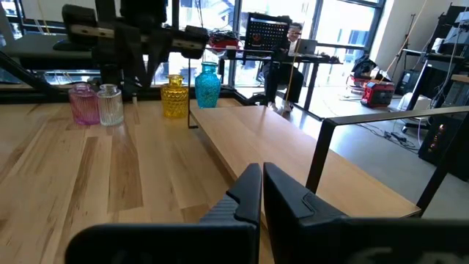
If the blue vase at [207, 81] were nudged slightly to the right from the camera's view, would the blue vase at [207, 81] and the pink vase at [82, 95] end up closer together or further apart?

further apart

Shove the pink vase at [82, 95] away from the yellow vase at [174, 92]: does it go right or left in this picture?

left

